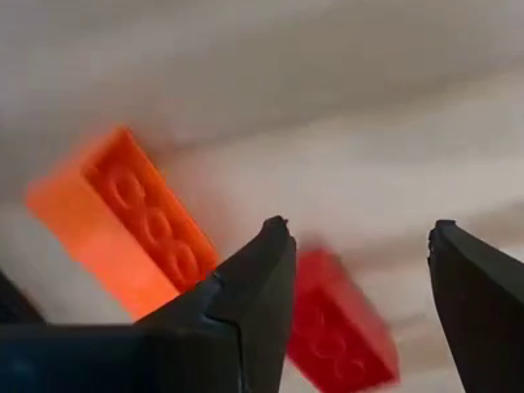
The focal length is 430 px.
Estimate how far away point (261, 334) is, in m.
0.070
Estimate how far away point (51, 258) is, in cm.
16.8
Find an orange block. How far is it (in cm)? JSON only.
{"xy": [106, 205], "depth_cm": 12.0}
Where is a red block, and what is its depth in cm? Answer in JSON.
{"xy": [342, 351], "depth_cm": 15.6}
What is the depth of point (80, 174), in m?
0.115
